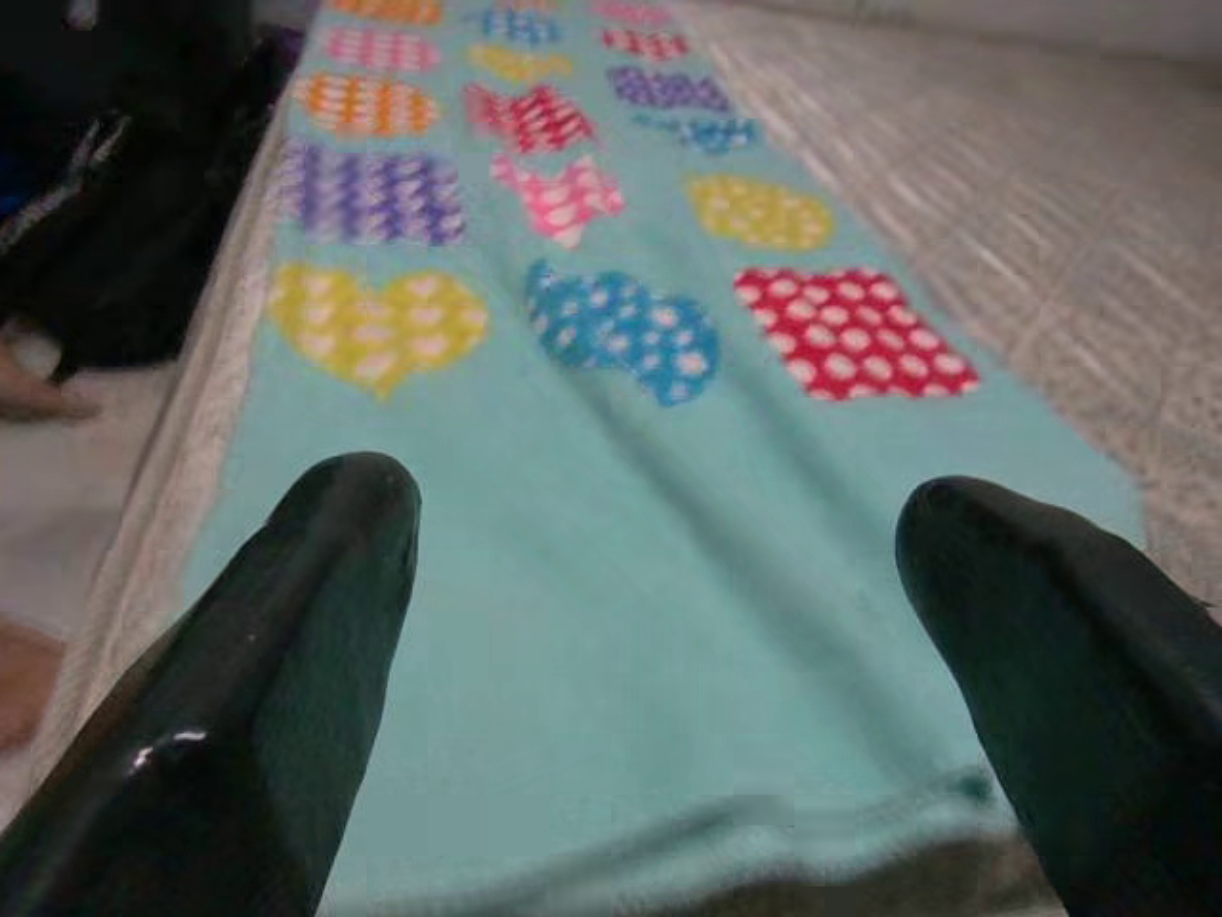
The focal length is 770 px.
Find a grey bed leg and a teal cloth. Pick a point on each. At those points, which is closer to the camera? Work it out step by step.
Grey bed leg: at (1083, 660), depth ≈ 6.7 cm
Teal cloth: at (673, 686), depth ≈ 27.7 cm
Comparison: 6.7 < 27.7
Closer to the camera: grey bed leg
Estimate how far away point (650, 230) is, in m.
0.56
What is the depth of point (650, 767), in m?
0.25
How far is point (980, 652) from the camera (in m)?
0.08
